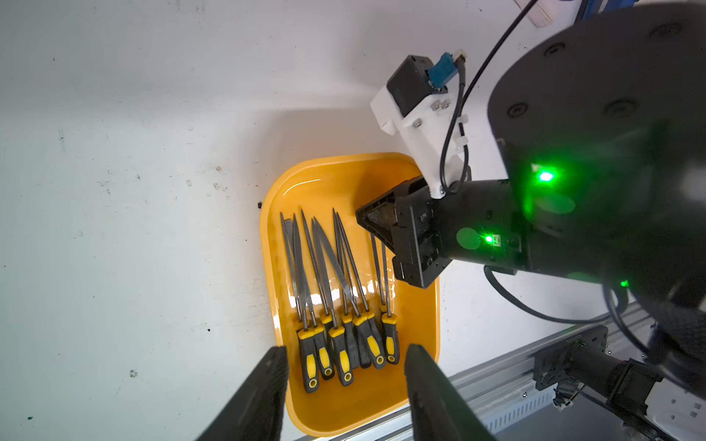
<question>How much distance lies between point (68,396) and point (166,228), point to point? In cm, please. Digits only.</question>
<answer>16.1</answer>
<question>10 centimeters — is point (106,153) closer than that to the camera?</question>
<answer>No</answer>
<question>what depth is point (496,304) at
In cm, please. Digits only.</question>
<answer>39.2</answer>
